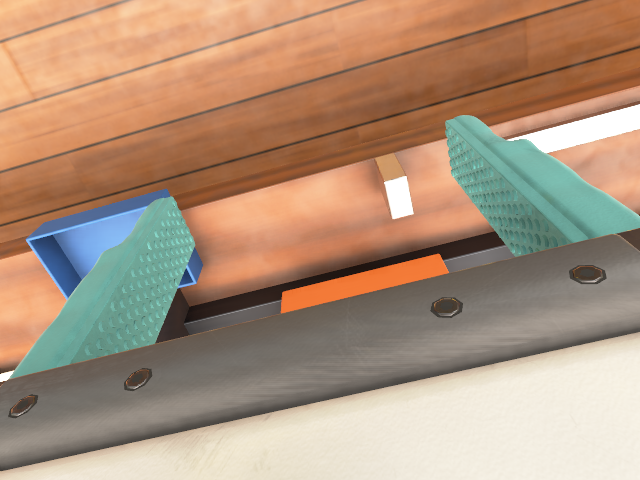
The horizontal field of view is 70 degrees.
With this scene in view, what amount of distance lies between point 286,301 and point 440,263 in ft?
0.493

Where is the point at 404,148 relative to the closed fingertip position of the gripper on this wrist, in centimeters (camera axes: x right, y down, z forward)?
(8.1, -6.3, 23.6)

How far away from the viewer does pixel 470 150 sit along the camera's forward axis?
145mm

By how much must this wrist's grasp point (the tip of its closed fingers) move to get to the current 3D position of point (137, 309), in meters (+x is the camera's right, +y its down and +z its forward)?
(-0.051, 0.043, -0.049)

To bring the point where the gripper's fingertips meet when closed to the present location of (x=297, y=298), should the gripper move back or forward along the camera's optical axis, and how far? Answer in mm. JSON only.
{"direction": "forward", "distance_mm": 253}

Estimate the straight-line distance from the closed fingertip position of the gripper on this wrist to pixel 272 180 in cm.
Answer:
26.4

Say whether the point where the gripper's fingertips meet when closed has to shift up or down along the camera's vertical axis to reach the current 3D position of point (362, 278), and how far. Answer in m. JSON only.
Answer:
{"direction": "down", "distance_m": 0.059}

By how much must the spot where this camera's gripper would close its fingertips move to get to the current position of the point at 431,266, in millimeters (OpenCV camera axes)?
(107, 47, 239)

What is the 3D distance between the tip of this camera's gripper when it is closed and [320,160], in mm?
276

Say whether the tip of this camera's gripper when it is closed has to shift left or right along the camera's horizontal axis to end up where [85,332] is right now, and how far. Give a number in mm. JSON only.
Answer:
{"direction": "left", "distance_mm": 55}

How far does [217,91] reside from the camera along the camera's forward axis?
44.46 inches

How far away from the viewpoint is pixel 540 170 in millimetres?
118

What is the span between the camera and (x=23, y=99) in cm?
112.4

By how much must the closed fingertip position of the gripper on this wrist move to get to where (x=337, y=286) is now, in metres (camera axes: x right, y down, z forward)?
(0.020, 0.067, 0.252)

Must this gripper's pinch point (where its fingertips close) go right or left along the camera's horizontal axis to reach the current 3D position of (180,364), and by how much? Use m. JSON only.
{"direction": "left", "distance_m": 0.020}

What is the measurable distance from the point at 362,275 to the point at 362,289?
0.022 metres

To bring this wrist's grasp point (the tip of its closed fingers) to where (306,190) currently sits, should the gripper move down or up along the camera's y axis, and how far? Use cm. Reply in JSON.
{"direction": "up", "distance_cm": 2.6}

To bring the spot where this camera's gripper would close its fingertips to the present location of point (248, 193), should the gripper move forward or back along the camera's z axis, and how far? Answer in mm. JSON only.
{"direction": "forward", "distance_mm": 251}

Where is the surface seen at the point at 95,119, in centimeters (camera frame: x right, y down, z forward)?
(-57.1, -30.6, 115.3)

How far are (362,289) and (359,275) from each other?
0.024m
